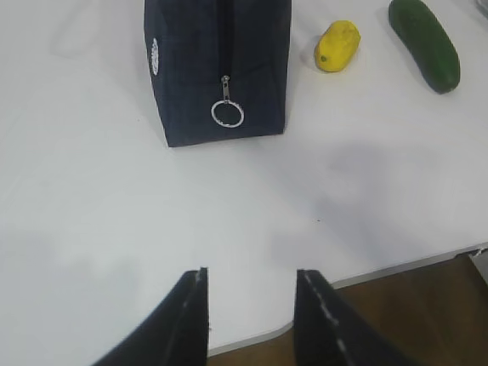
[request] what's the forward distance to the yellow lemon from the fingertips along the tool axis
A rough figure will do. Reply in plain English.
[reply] The yellow lemon is 16 in ahead.
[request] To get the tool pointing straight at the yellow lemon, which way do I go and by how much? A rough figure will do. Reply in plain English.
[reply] You'd go 4 in right and 2 in up.
